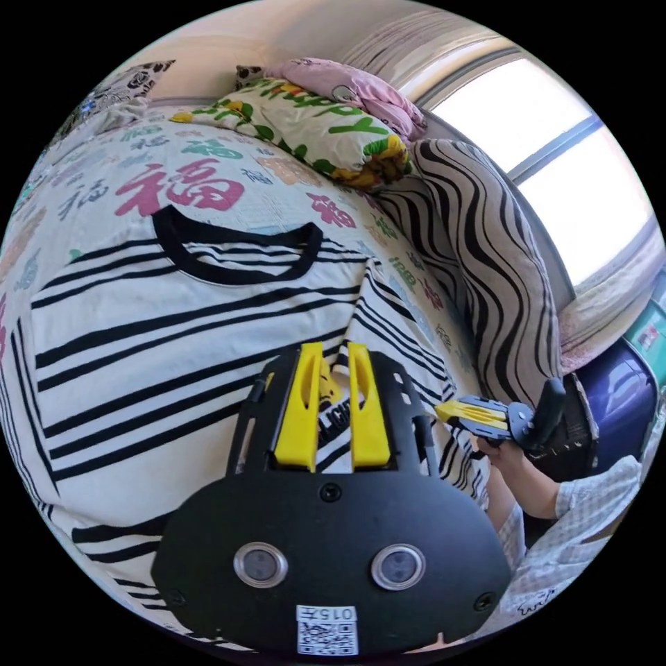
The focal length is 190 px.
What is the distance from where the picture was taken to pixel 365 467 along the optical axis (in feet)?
0.201

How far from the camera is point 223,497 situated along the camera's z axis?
0.042 metres

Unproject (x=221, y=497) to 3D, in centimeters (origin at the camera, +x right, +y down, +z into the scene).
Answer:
(-3.5, 4.8, 4.2)

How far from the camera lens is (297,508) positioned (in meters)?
0.042

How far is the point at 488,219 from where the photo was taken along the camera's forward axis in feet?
1.445

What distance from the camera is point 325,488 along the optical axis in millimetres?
48

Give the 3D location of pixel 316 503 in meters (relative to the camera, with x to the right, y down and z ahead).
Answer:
(-0.006, 0.046, 0.044)

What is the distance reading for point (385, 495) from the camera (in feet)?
0.147

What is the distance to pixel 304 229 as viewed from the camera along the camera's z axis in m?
0.289

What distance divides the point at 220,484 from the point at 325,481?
0.111 feet

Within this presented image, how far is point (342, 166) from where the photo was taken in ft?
1.842

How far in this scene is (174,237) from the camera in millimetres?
153

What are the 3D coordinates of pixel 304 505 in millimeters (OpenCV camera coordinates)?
(-9, 46, 43)
